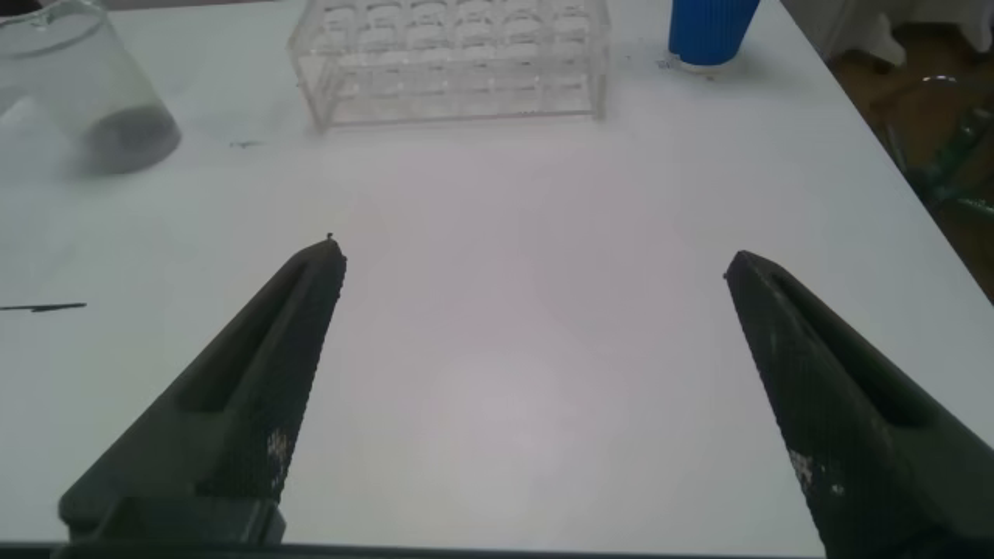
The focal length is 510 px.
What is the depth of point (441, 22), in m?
0.391
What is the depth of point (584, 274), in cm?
32.1
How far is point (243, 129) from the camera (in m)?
0.434
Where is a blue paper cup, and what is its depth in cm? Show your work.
Location: (705, 28)
Endpoints: (670, 35), (744, 35)
Size in the image = 744 - 670 = 74 px
Physical size ≈ 5.9 cm
Distance from the camera = focal length * physical size / size in the image = 510 * 5.9 / 74 = 40.7 cm
